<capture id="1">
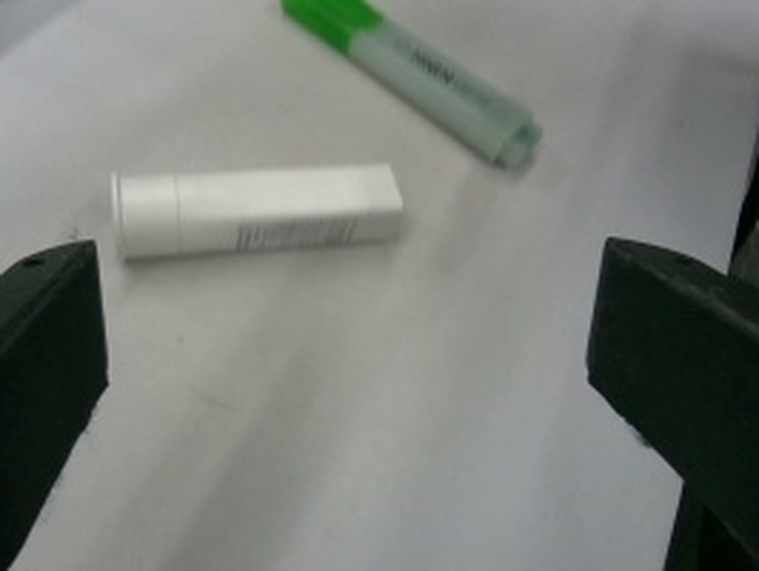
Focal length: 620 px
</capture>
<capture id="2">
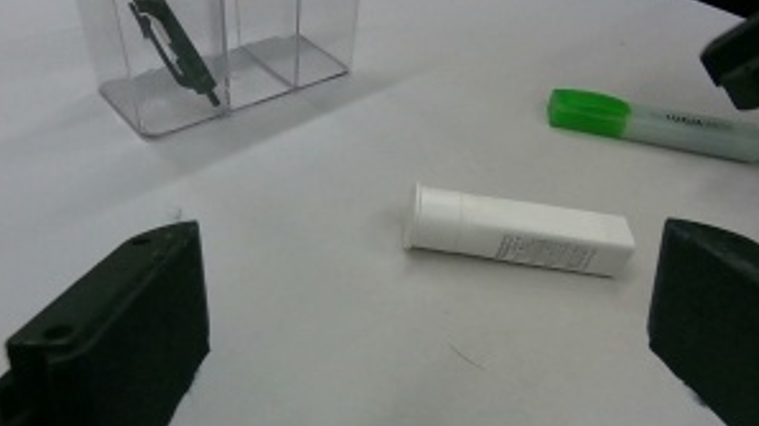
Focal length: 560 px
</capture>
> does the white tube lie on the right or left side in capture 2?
Right
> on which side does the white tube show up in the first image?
Left
